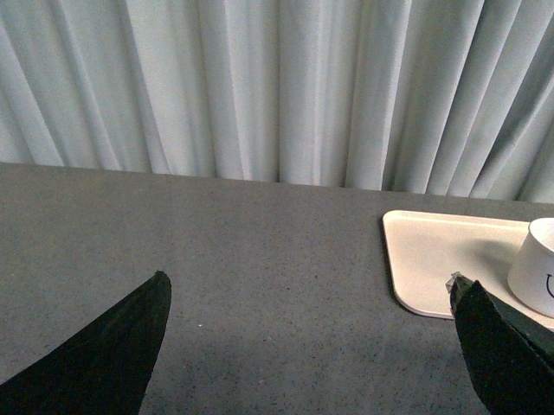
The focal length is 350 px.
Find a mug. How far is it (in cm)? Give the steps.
Position in the image: (531, 271)
Endpoints: (530, 223), (530, 306)
Size in pixels = 306 - 223 = 83 px
Physical size ≈ 9.7 cm
Depth = focal length * physical size / size in pixels = 350 * 9.7 / 83 = 40.9 cm
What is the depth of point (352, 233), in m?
0.545
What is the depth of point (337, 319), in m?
0.392
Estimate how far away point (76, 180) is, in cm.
69.7
